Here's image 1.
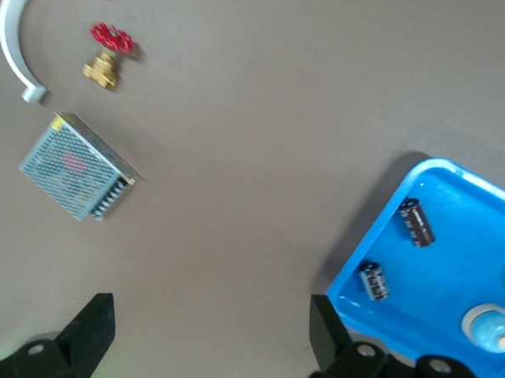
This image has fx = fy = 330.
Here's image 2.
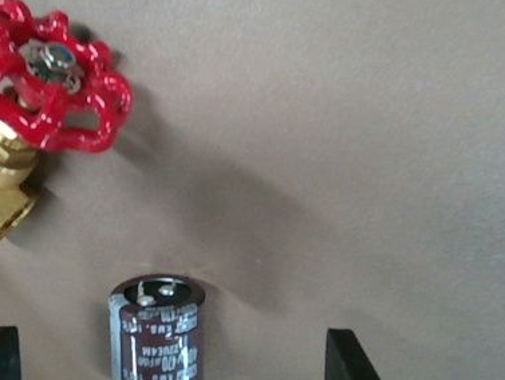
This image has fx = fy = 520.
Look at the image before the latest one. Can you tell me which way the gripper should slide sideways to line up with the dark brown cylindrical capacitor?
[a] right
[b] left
a
